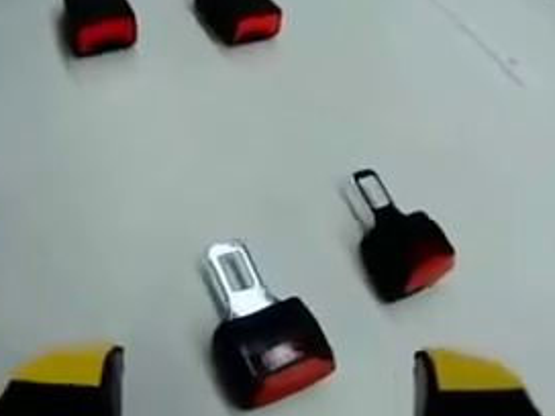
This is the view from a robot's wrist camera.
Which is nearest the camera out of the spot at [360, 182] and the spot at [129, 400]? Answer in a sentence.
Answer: Measured from the camera, the closer of the spot at [360, 182] and the spot at [129, 400] is the spot at [129, 400].
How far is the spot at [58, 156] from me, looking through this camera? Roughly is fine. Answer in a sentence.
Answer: The spot at [58, 156] has a depth from the camera of 9 in.
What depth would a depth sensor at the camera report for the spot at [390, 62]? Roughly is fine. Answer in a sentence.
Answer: The estimated depth of the spot at [390, 62] from the camera is 15 in.
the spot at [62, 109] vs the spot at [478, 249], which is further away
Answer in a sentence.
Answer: As for the spot at [62, 109] and the spot at [478, 249], the farther away is the spot at [478, 249].
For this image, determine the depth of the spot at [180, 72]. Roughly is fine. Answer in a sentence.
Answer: The range from the camera to the spot at [180, 72] is 12 in.
